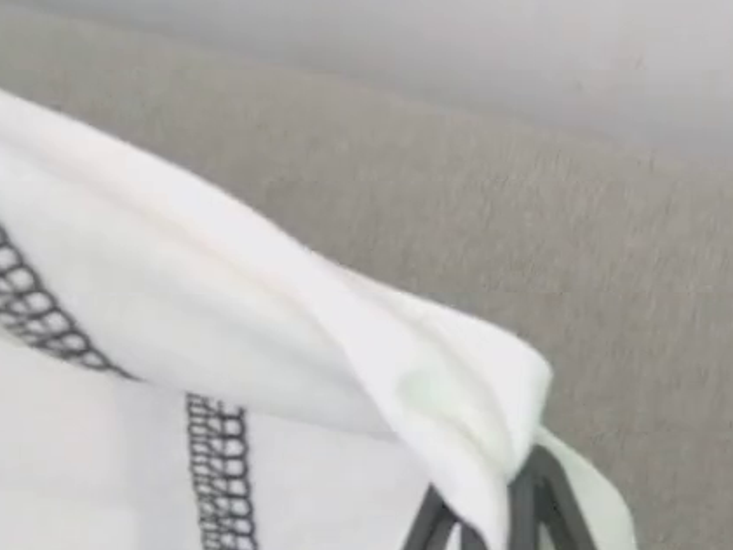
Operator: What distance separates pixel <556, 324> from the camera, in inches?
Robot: 9.9in
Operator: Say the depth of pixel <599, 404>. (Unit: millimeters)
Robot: 232mm
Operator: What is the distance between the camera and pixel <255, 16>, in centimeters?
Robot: 46.7cm
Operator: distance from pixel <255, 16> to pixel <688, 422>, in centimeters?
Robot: 32.6cm
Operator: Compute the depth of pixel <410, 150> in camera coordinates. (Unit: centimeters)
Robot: 29.6cm
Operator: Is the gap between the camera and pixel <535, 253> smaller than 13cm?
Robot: nope
